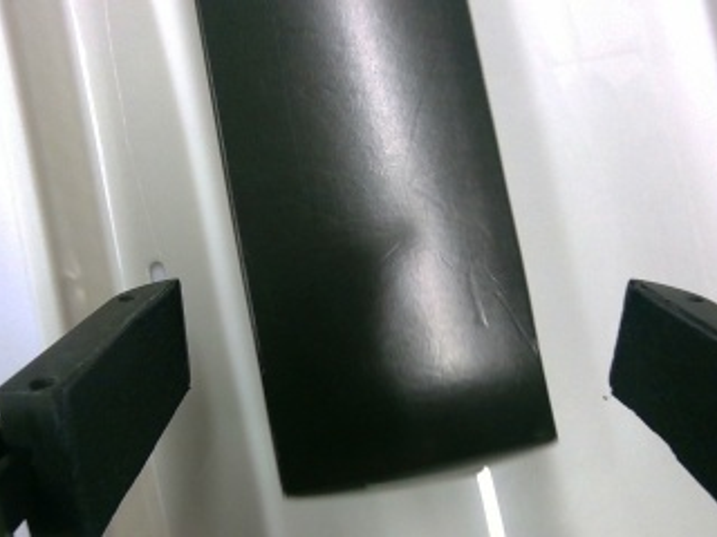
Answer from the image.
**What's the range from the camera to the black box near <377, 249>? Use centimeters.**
About 10.4cm.

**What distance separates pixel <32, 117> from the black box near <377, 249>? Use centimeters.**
About 9.7cm.

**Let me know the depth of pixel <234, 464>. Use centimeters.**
About 13.2cm.

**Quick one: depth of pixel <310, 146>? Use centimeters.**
About 10.6cm.

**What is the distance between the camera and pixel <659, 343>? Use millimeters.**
About 82mm.

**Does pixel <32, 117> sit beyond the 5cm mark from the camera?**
Yes.

